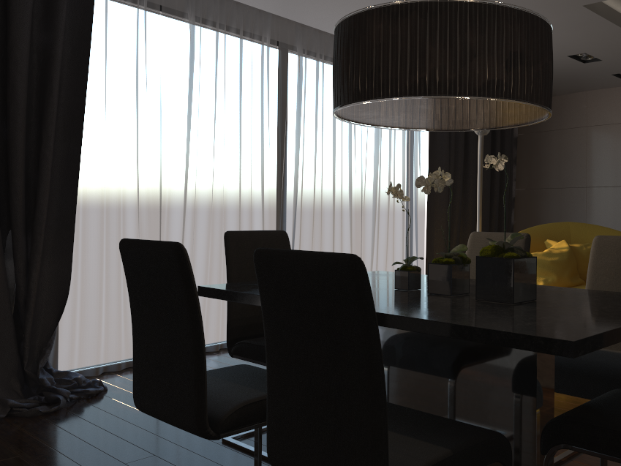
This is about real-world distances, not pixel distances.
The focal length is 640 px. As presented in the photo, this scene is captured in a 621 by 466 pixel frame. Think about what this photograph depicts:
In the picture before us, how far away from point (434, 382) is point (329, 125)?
387 centimetres

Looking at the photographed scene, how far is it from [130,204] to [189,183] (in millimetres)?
500

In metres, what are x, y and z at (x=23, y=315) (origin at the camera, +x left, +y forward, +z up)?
(1.59, 3.92, -0.46)

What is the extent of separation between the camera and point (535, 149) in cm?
759

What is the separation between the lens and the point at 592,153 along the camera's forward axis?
6895 mm

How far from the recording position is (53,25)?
12.7ft

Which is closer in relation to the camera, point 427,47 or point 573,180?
point 427,47

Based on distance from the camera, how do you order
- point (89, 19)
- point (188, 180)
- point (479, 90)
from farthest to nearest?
point (188, 180) → point (89, 19) → point (479, 90)

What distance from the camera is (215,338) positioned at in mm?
5008

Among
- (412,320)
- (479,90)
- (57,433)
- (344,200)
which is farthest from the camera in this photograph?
(344,200)

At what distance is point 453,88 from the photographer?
1930mm

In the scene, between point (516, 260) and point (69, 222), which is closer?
point (516, 260)

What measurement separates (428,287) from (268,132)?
326 centimetres

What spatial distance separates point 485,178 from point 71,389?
4.98m

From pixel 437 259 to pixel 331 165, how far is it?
365cm

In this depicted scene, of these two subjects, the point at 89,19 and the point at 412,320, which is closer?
the point at 412,320

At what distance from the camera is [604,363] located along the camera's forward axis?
2.34 metres

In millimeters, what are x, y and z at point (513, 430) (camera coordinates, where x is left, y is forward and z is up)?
(-664, 2062, -650)

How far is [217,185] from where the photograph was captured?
5010 mm

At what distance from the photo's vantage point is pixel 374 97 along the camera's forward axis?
204 centimetres

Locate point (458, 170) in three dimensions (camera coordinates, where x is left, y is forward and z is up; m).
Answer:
(-1.60, 6.86, 0.69)

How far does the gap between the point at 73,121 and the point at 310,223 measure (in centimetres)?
223

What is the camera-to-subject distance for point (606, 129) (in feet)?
22.2
